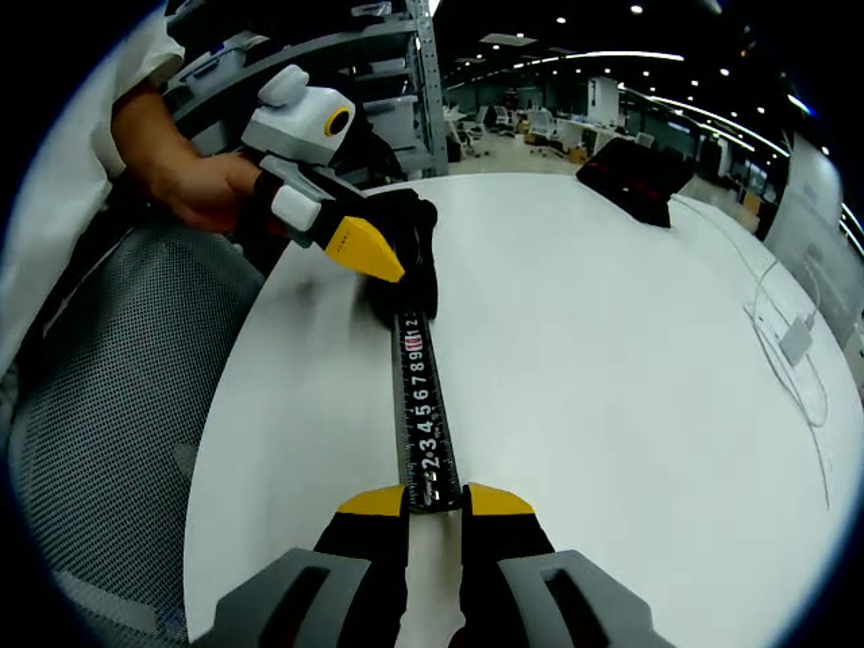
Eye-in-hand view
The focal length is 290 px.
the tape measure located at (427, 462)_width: 0.023m.
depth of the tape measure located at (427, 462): 0.119m.
